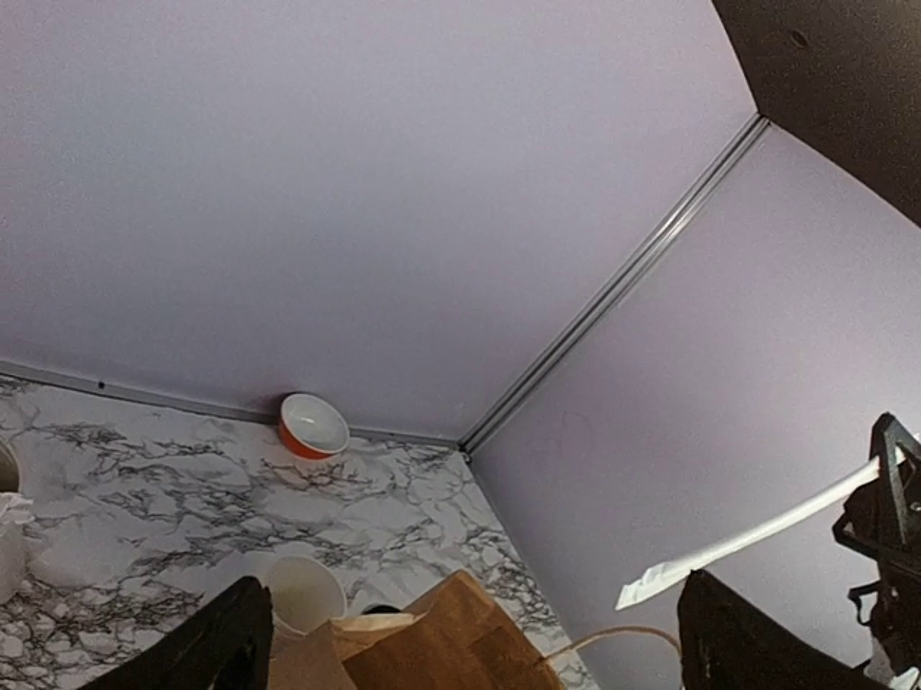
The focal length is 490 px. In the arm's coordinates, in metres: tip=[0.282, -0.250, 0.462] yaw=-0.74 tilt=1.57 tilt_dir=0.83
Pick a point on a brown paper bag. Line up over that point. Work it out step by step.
Brown paper bag: pixel (452, 640)
Going straight down, the gripper lands: below the picture
Offset right in the picture ~ 0.135 m
Offset up in the picture ~ 0.137 m
Picture right, in the arm's axes = (cos(yaw), sin(yaw)) = (cos(-0.74), sin(-0.74)) = (0.738, -0.674)
Picture up, in the arm's axes = (-sin(yaw), cos(yaw)) = (0.674, 0.738)
Move = offset right * picture right + offset up * picture up = 0.135 * (0.738, -0.674) + 0.137 * (0.674, 0.738) = (0.192, 0.010) m
New position = tip + move = (0.282, -0.250) + (0.192, 0.010) = (0.474, -0.240) m
Length of the move = sqrt(0.192**2 + 0.010**2) = 0.192 m
Lined up to begin with (within 0.02 m)? 0.192 >= 0.02, so no
